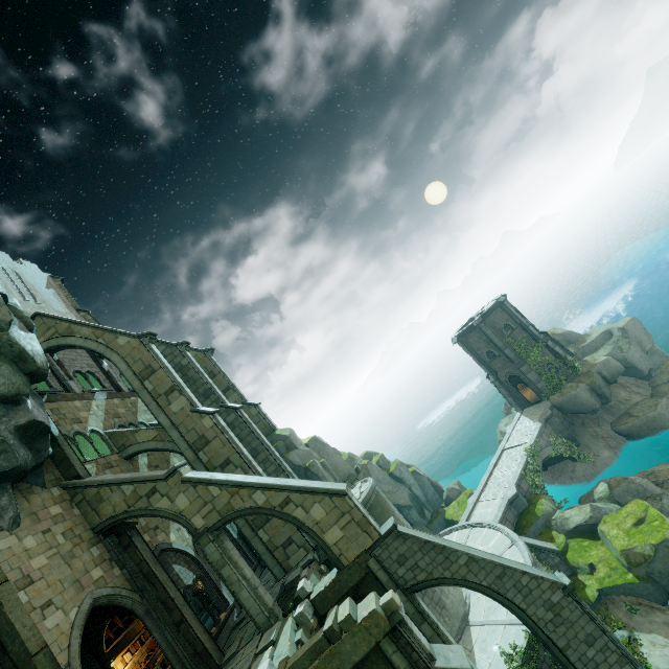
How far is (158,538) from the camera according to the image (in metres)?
17.1

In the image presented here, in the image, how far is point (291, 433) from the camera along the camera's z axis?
2711 cm

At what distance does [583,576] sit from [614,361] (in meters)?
19.6

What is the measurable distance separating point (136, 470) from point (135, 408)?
19.0ft

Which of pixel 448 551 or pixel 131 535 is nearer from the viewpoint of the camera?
pixel 448 551

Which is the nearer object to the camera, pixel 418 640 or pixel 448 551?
pixel 418 640

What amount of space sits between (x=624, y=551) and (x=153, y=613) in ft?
73.7

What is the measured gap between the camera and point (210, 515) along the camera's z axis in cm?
1437

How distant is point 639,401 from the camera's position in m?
27.7

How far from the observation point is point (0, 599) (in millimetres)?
10570

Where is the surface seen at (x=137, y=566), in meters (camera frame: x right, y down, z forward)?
(-8.54, 10.03, 14.49)

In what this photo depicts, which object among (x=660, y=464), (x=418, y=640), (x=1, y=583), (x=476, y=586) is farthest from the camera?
(x=660, y=464)

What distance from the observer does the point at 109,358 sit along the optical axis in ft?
66.0

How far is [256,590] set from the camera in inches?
546

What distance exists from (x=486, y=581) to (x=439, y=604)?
20.7 ft

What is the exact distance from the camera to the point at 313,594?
45.5 feet

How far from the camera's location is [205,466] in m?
18.8

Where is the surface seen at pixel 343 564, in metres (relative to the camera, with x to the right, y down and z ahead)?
(0.37, 9.48, 13.76)

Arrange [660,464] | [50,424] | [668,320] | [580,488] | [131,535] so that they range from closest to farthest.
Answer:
[131,535], [50,424], [660,464], [580,488], [668,320]

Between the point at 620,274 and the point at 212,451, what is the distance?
93.5 meters

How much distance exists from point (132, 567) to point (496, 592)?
15.2 meters

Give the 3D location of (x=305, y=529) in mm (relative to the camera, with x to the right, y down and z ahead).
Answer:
(-1209, 8200, 14070)
